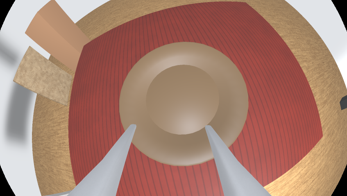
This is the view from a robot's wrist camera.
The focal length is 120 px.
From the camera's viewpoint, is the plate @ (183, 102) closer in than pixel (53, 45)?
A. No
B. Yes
B
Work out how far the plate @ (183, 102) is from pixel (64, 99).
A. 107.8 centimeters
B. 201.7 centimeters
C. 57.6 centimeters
B
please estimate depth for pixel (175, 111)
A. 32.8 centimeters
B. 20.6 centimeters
B
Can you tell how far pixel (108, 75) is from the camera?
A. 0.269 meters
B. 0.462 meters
A
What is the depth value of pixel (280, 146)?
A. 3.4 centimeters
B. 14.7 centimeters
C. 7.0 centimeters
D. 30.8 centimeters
B
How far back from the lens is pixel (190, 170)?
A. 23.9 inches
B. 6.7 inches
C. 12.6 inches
B
